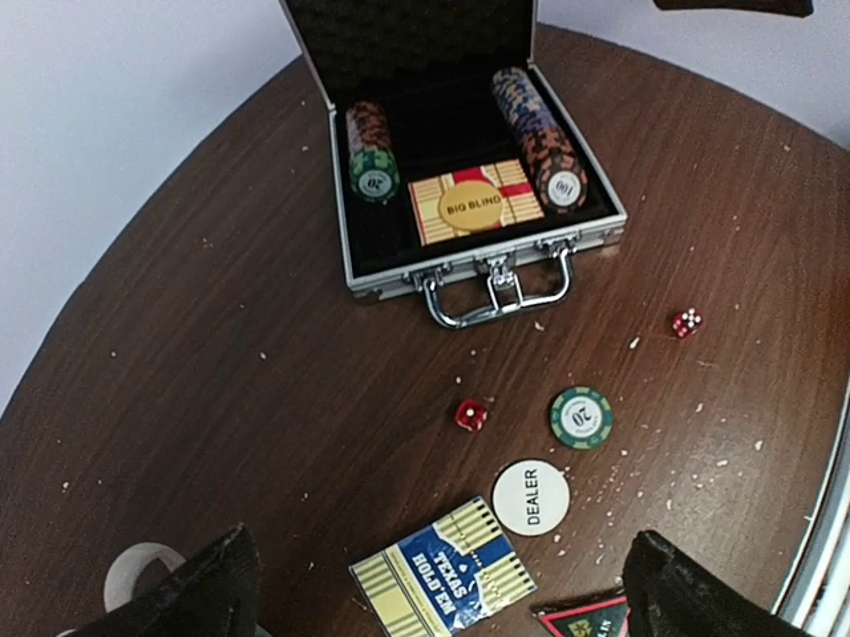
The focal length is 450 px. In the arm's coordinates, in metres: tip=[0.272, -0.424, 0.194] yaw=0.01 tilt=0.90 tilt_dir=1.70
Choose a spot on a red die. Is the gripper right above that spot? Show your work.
Red die: at (470, 417)
Going straight down, the gripper lands at: (480, 549)
Offset right in the image ≈ -0.006 m
Offset up in the image ≈ 0.083 m
Image right, in the arm's axes = (cos(yaw), sin(yaw)) = (cos(0.01), sin(0.01)) = (1.000, 0.010)
Image up, in the arm's axes = (-sin(yaw), cos(yaw)) = (-0.010, 1.000)
Move = offset right × image right + offset up × image up = -0.006 × (1.000, 0.010) + 0.083 × (-0.010, 1.000) = (-0.007, 0.083) m
Goal = tip + move = (0.272, -0.424) + (-0.007, 0.083) = (0.265, -0.341) m
Distance to move = √((-0.007)² + 0.083²) = 0.083 m
Lined up (within 0.02 m)? 0.083 ≥ 0.02, so no
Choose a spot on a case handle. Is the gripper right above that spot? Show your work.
Case handle: at (502, 282)
Going straight down, the gripper lands at: (480, 549)
Offset right in the image ≈ 0.019 m
Offset up in the image ≈ 0.169 m
Image right, in the arm's axes = (cos(yaw), sin(yaw)) = (cos(0.01), sin(0.01)) = (1.000, 0.010)
Image up, in the arm's axes = (-sin(yaw), cos(yaw)) = (-0.010, 1.000)
Move = offset right × image right + offset up × image up = 0.019 × (1.000, 0.010) + 0.169 × (-0.010, 1.000) = (0.017, 0.169) m
Goal = tip + move = (0.272, -0.424) + (0.017, 0.169) = (0.289, -0.255) m
Distance to move = √(0.017² + 0.169²) = 0.170 m
Lined up (within 0.02 m)? 0.170 ≥ 0.02, so no
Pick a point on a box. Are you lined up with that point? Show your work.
Box: at (420, 59)
Going straight down, the gripper lands at: (480, 549)
Offset right in the image ≈ -0.036 m
Offset up in the image ≈ 0.398 m
Image right, in the arm's axes = (cos(yaw), sin(yaw)) = (cos(0.01), sin(0.01)) = (1.000, 0.010)
Image up, in the arm's axes = (-sin(yaw), cos(yaw)) = (-0.010, 1.000)
Move = offset right × image right + offset up × image up = -0.036 × (1.000, 0.010) + 0.398 × (-0.010, 1.000) = (-0.040, 0.398) m
Goal = tip + move = (0.272, -0.424) + (-0.040, 0.398) = (0.232, -0.026) m
Distance to move = √((-0.040)² + 0.398²) = 0.400 m
Lined up (within 0.02 m)? 0.400 ≥ 0.02, so no
